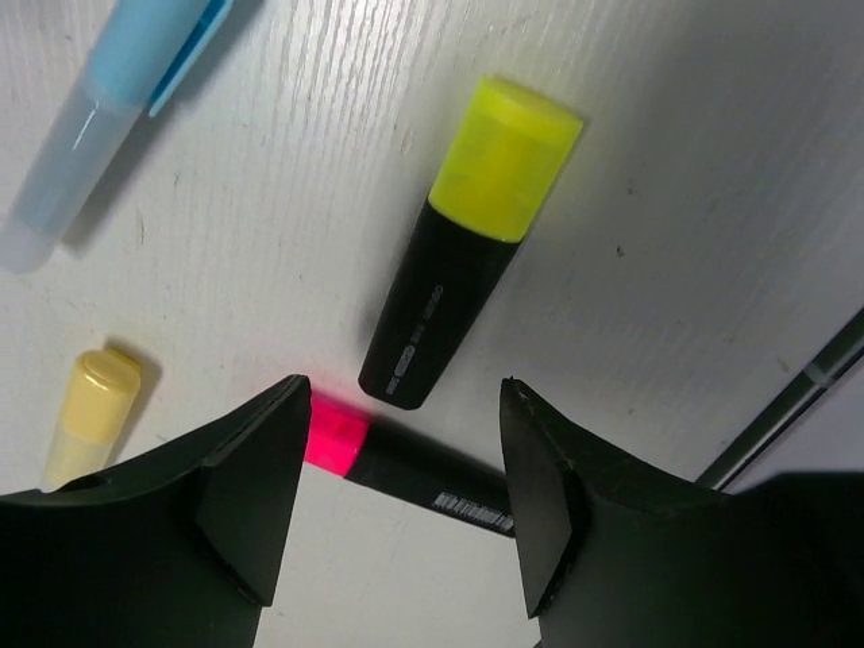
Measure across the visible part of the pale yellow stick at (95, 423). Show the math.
Real size ≈ 2.4 cm
Edge pixels: (60, 413), (121, 431)
Size in the image = √((121 − 60)² + (431 − 413)²) = 64 px
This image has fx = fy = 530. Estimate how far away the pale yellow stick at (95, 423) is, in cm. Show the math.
Depth = focal length × real size / size in the image = 530 × 2.4 / 64 = 19.9 cm
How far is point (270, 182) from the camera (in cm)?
15.3
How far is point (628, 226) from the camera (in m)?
0.143
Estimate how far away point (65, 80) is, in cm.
14.6
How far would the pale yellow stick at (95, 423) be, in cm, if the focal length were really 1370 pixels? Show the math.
Depth = focal length × real size / size in the image = 1370 × 2.4 / 64 = 51.4 cm
